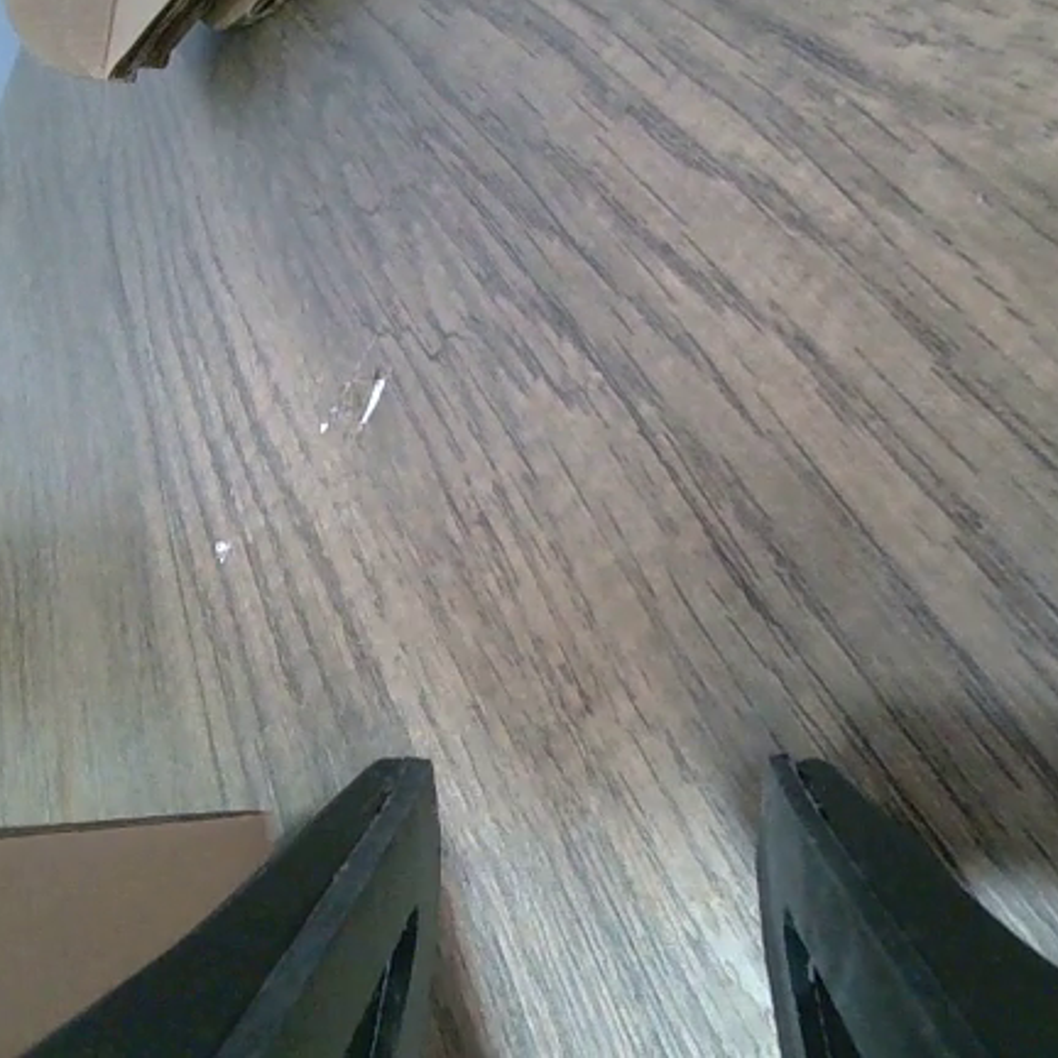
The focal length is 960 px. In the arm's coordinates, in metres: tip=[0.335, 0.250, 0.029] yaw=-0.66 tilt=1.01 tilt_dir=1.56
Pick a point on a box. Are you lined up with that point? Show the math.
Box: pixel (25, 936)
Where the gripper would land if it went straight down: (711, 810)
Offset right in the image ≈ -0.092 m
Offset up in the image ≈ -0.018 m
Image right, in the arm's axes = (cos(yaw), sin(yaw)) = (cos(-0.66), sin(-0.66)) = (0.790, -0.613)
Image up, in the arm's axes = (-sin(yaw), cos(yaw)) = (0.613, 0.790)
Move = offset right × image right + offset up × image up = -0.092 × (0.790, -0.613) + (-0.018) × (0.613, 0.790) = (-0.084, 0.042) m
Target = tip + move = (0.335, 0.250) + (-0.084, 0.042) = (0.251, 0.292) m
Length of the move = √((-0.084)² + 0.042²) = 0.094 m
Lined up (within 0.02 m)? 0.094 ≥ 0.02, so no
